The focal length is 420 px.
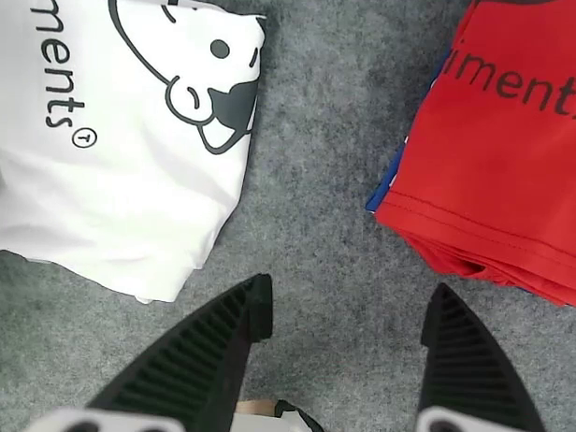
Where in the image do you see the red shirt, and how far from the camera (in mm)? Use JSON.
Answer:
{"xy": [516, 162], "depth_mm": 200}

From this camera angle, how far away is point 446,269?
23.1 centimetres

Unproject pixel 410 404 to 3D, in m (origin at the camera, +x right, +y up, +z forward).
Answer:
(0.080, -0.123, 0.274)

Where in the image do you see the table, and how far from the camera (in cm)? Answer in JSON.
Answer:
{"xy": [329, 135], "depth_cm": 23.7}

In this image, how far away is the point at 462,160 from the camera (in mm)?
201

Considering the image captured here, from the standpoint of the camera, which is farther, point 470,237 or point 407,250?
point 407,250

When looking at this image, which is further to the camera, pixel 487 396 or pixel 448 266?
pixel 448 266

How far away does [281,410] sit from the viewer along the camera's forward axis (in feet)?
0.90

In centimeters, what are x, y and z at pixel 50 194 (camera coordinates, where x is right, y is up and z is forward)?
(-13.5, 1.3, 24.7)

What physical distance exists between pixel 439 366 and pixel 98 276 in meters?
0.22

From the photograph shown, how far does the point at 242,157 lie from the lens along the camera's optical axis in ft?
0.78

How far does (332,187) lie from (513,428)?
17.9 centimetres

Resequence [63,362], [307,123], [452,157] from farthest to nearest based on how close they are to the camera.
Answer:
1. [63,362]
2. [307,123]
3. [452,157]

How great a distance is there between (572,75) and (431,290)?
0.445ft

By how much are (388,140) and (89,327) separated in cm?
21.4

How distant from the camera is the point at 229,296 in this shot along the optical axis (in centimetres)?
11.7

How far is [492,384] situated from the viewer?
84 mm

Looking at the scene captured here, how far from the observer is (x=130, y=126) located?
23.8cm

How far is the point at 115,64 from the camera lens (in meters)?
0.23
